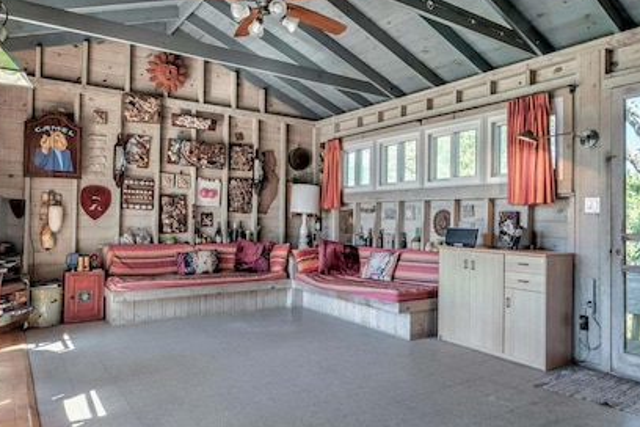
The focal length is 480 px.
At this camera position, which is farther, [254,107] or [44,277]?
[254,107]

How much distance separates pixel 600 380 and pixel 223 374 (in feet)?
9.86

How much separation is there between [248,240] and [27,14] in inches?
156

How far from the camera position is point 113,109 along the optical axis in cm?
672

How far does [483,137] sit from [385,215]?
6.54ft

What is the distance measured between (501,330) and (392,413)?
1.76 metres

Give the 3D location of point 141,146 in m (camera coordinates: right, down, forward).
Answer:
(-2.44, -0.92, 6.82)

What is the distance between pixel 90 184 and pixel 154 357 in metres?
3.12

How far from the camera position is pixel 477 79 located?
5.35 m

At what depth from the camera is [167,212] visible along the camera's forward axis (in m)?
6.97

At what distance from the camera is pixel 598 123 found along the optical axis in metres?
4.08

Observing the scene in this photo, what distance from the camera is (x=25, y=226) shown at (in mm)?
6103

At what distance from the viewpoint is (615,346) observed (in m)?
3.87

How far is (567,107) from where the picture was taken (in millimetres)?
4397

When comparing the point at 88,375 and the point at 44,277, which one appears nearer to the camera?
the point at 88,375

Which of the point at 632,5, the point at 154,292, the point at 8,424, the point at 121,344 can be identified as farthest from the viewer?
the point at 154,292

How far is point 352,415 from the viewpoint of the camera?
3.04 m

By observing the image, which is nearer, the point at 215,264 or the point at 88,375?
the point at 88,375

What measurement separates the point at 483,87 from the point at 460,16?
1313 millimetres

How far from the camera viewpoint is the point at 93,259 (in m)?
6.31

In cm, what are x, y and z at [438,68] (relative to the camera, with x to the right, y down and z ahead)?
(142, -173, 564)

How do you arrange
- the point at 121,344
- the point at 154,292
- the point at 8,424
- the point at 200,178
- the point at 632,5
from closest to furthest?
the point at 8,424 → the point at 632,5 → the point at 121,344 → the point at 154,292 → the point at 200,178

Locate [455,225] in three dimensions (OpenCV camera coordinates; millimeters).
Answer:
(1639, 141, 5673)
